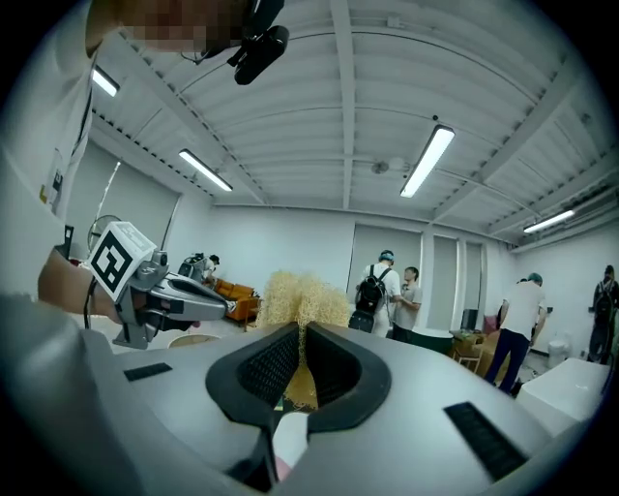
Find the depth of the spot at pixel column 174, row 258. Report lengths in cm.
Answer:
Around 266.4 centimetres.
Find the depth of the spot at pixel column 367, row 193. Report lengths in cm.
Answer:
Around 247.5 centimetres.
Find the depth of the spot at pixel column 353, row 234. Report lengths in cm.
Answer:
Around 286.0 centimetres.
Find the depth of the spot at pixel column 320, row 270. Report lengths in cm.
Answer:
Around 279.4 centimetres.
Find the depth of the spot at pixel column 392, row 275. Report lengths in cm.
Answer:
Around 157.2 centimetres.
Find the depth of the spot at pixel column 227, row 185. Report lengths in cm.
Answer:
Around 217.9 centimetres.
